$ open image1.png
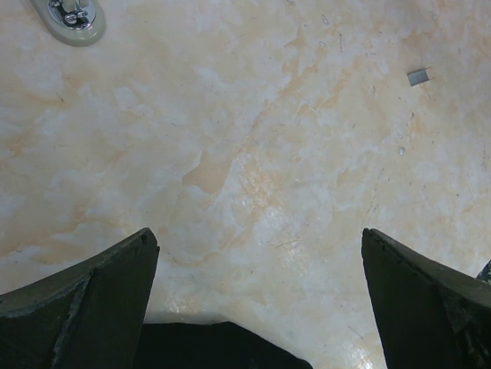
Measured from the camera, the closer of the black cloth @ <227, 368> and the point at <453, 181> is the black cloth @ <227, 368>.
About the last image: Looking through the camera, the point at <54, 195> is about twenty-three centimetres away.
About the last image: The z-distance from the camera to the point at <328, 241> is thirty centimetres.
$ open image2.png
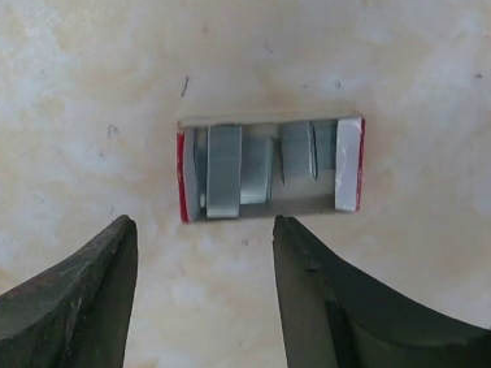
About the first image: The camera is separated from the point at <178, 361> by twenty-two centimetres.
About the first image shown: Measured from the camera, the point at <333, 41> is thirty-three centimetres away.
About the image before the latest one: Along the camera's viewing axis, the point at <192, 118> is twenty-seven centimetres out.
